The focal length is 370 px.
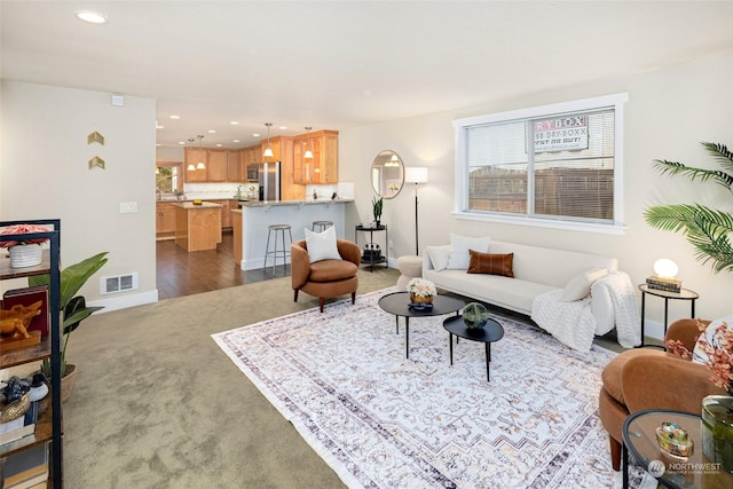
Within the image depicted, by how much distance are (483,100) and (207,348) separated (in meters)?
4.28

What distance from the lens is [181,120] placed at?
21.0 feet

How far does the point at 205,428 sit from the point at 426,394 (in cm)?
147

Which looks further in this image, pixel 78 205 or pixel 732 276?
pixel 78 205

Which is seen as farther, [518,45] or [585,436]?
[518,45]

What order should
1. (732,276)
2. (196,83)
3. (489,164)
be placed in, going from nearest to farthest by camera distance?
(732,276) → (196,83) → (489,164)

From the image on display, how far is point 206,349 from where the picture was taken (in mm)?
3430

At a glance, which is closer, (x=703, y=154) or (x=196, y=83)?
(x=703, y=154)

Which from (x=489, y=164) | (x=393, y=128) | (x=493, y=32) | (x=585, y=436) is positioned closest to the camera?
(x=585, y=436)

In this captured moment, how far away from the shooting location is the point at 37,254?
66.1 inches

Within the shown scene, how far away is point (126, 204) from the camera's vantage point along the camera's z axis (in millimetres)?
4566

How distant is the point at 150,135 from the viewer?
4.64m

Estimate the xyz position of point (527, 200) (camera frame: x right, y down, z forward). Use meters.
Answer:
(2.06, -0.56, 4.79)

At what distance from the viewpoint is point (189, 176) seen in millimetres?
10852

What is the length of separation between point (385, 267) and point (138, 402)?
4578mm

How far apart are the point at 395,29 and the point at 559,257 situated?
2.90 metres

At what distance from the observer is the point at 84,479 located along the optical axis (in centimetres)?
191

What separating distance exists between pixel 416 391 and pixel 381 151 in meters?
4.76

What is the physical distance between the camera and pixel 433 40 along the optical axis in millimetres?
2809

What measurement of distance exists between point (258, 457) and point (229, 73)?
3339 millimetres

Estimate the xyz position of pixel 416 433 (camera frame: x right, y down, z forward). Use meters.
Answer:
(0.30, 1.13, 2.25)

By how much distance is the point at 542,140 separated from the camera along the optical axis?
4.57 m

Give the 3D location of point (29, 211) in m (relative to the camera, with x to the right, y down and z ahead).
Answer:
(-3.62, -0.36, 4.02)
